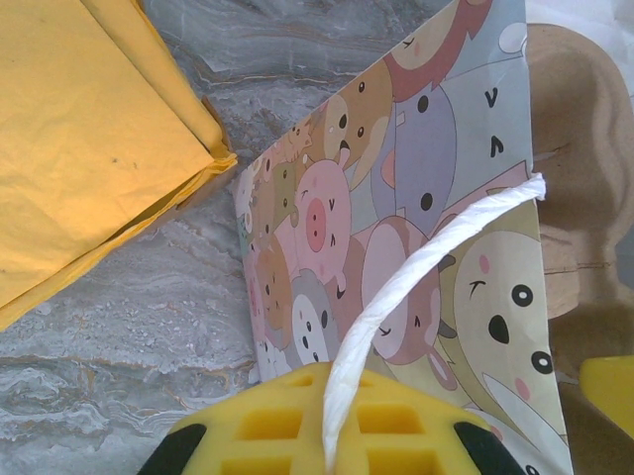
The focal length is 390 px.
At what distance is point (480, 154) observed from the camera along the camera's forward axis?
4.39 inches

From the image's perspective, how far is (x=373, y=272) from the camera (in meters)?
0.157

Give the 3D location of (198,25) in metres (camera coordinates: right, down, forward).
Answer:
(-0.118, -0.205, 0.370)

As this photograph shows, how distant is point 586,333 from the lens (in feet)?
0.573

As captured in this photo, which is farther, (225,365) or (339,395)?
(225,365)

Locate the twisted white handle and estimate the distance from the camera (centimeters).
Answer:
(426, 261), 7.3 centimeters

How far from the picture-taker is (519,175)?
9.9 cm

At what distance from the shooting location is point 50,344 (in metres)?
0.296

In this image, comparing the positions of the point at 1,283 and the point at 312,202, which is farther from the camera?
the point at 1,283

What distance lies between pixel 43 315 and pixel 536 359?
1.107ft

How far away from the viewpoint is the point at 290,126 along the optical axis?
38.8 cm

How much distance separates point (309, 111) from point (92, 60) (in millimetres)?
194

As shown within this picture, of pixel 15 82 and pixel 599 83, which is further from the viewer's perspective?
pixel 15 82

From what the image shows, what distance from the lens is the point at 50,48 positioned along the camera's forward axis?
0.269m

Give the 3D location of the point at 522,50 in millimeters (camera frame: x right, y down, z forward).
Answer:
(53, -50, 102)

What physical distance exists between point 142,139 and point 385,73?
0.665 ft

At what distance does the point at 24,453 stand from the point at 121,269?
14.7 cm

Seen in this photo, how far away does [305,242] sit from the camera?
217 mm
